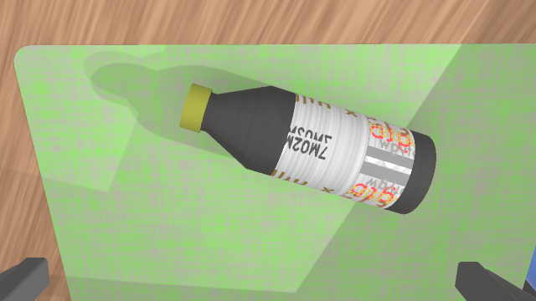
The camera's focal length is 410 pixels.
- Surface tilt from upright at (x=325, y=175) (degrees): 74
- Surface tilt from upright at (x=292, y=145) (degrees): 80
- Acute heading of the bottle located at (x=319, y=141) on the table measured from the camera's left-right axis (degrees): 18
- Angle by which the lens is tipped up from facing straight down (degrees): 23
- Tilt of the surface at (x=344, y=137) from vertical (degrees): 52
